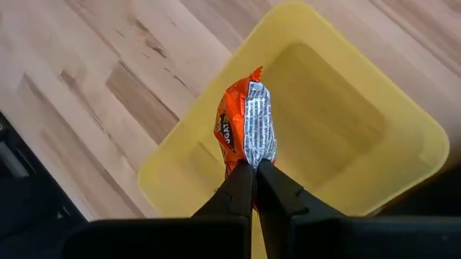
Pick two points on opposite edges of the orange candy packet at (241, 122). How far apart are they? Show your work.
Physical span ≈ 2.9 cm
Edge pixels: (214, 130), (271, 115)
Apparent span = √((271 - 214)² + (130 - 115)²) = 59 px
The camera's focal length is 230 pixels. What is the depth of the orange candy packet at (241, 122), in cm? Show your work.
Depth = focal length · physical span / apparent span = 230 · 2.9 / 59 = 11.3 cm
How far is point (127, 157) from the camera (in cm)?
28.3
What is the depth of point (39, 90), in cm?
31.8
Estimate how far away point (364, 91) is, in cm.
18.3
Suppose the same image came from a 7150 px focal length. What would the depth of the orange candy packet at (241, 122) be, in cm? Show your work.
Depth = focal length · physical span / apparent span = 7150 · 2.9 / 59 = 351.4 cm
